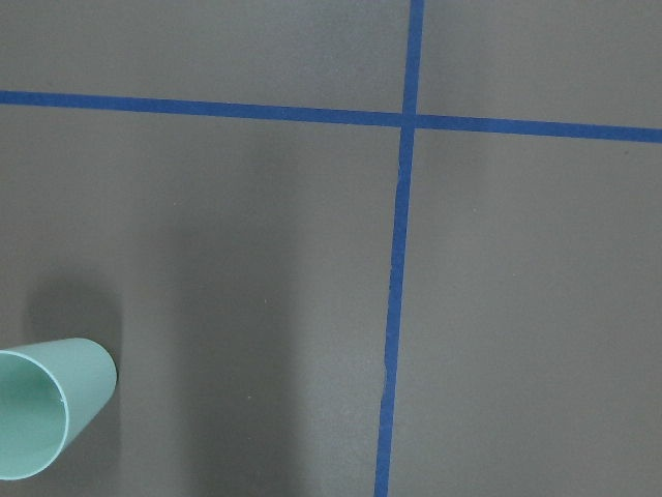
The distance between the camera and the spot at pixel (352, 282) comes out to 35.4 cm.
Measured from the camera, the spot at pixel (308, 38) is 34.9 cm away.
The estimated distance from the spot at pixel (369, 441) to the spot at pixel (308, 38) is 30.2 cm.
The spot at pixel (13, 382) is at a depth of 33.0 cm.
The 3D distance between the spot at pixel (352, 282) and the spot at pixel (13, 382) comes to 24.7 cm.
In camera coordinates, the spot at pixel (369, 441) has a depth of 35.8 cm.
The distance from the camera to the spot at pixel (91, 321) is 36.0 cm.
